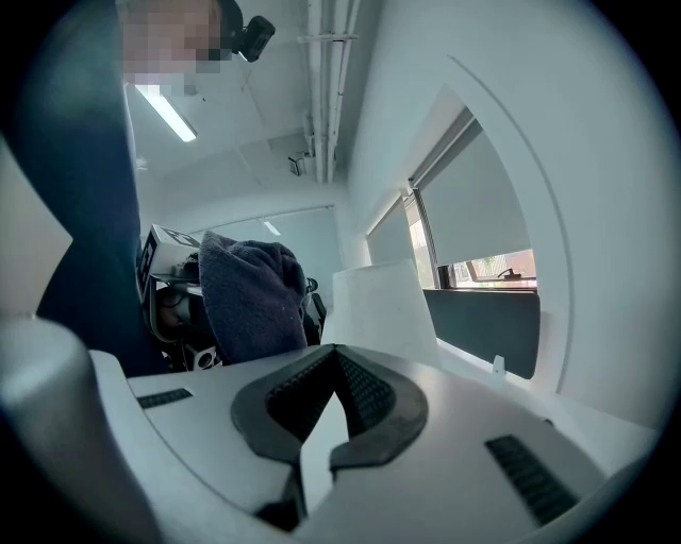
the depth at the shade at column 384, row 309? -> ~0.16 m
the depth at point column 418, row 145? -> ~0.71 m
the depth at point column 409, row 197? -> ~1.26 m
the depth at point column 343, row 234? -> ~2.77 m
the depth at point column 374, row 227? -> ~2.18 m
